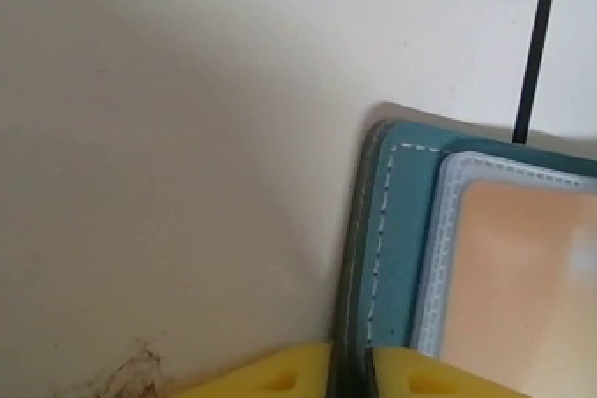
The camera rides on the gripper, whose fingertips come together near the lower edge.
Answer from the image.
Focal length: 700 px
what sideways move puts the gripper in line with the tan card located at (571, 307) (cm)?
From here, 4 cm right.

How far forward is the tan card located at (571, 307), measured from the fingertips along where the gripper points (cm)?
Estimated 2 cm.

